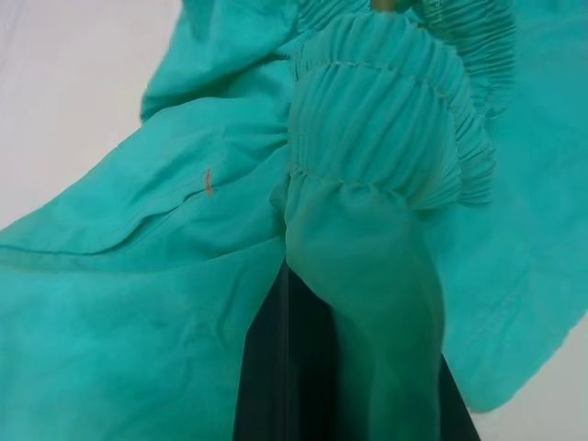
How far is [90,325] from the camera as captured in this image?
0.12 metres

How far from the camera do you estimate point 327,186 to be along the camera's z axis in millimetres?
66

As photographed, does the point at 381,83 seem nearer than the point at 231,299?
Yes

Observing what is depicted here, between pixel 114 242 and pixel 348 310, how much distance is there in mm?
98

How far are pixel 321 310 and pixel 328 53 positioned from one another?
0.05 metres

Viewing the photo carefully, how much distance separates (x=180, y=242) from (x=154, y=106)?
0.06 metres

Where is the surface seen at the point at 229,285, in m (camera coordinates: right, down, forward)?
(-0.019, 0.018, 0.107)

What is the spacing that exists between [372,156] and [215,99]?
0.09 meters

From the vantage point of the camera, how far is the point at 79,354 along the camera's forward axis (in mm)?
121

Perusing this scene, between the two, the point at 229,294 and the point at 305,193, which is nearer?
the point at 305,193

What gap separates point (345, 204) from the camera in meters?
0.06

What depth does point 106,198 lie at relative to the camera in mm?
139

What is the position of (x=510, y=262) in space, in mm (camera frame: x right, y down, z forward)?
(70, 13, 116)

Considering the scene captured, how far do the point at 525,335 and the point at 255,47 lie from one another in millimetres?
126

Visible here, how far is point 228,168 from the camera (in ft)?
0.40

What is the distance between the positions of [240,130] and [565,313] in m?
0.12

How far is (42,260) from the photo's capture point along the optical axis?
0.461ft

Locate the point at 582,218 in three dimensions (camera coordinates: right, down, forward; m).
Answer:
(0.093, -0.002, 0.115)

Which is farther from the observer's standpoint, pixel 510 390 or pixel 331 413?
pixel 510 390

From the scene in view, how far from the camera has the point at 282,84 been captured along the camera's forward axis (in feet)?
0.39

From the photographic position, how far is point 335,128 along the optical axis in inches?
2.63
